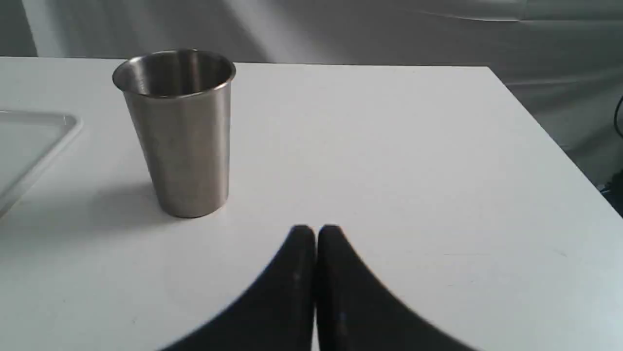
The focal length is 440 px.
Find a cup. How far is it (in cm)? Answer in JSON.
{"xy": [174, 83], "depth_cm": 37.0}
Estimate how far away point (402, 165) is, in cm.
47.5
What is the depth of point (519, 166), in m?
0.493
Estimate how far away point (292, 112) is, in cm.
55.3
